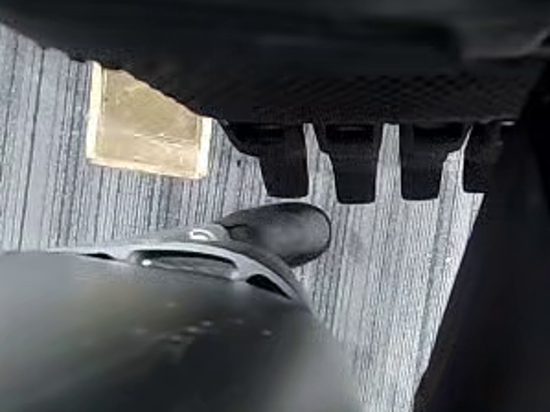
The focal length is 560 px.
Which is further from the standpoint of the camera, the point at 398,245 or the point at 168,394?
the point at 398,245

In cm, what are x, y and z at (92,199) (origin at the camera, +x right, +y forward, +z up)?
(-17.9, 62.7, 0.3)

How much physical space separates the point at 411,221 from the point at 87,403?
0.556 metres

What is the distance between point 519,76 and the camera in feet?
0.197

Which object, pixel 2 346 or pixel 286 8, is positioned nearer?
pixel 286 8

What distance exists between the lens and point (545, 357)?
0.152 ft

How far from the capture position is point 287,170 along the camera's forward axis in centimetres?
16.5

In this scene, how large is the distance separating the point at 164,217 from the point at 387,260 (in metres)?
0.240

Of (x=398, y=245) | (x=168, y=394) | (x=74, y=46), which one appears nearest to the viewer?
(x=74, y=46)

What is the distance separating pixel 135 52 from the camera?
0.068m

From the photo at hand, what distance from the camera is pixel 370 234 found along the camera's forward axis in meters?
0.617

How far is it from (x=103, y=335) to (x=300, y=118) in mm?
58

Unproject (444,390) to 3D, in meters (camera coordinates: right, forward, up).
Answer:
(0.019, 0.060, -0.021)

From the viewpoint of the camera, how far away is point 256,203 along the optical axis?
0.622 metres

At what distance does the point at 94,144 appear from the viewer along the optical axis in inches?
24.79

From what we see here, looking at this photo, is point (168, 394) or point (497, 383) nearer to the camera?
point (497, 383)

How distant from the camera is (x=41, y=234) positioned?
62.6 centimetres

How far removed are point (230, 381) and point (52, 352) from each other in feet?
0.102

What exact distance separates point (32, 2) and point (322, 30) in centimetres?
2.7

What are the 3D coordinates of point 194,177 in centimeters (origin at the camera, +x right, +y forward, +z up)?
(-8.0, 62.3, 2.8)

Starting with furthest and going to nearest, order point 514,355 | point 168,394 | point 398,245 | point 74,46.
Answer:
point 398,245 → point 168,394 → point 74,46 → point 514,355

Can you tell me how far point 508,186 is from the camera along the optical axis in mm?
51

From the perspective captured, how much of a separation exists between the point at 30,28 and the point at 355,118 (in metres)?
0.044
